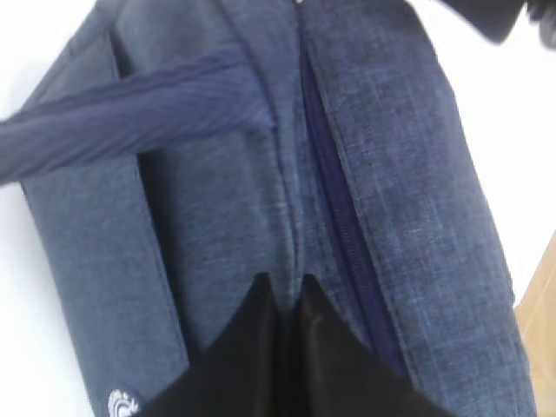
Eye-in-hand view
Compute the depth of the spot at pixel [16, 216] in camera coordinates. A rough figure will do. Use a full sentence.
The spot at pixel [16, 216] has a depth from the camera of 24 centimeters.

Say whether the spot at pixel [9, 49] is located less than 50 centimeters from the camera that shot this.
Yes

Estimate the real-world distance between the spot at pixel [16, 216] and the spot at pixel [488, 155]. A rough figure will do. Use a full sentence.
Between the spot at pixel [16, 216] and the spot at pixel [488, 155], the distance is 43 centimeters.

